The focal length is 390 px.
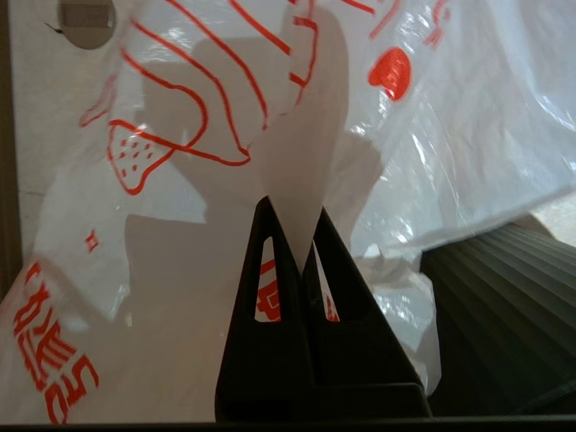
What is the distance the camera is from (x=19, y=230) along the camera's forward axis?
415 mm

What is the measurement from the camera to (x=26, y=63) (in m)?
0.374

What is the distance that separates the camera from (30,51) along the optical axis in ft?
1.220

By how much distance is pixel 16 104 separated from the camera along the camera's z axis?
38.3cm

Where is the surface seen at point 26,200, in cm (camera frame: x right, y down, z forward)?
(-29.4, -1.8, 40.9)

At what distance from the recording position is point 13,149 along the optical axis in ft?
1.280

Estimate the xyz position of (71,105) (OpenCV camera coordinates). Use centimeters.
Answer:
(-22.5, -11.5, 38.5)

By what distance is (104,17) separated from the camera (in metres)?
0.365

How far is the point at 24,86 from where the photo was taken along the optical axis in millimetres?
380

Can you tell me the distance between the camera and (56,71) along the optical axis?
1.236 feet

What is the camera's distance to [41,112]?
15.22 inches
